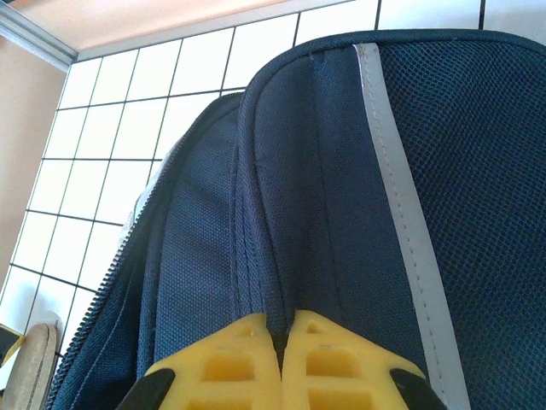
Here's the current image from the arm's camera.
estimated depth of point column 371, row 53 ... 12.9 cm.
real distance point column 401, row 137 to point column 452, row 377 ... 8.5 cm.
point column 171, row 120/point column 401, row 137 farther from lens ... Point column 171, row 120.
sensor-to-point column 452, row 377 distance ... 11.3 cm.
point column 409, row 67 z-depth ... 12.9 cm.
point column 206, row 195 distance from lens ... 12.0 cm.
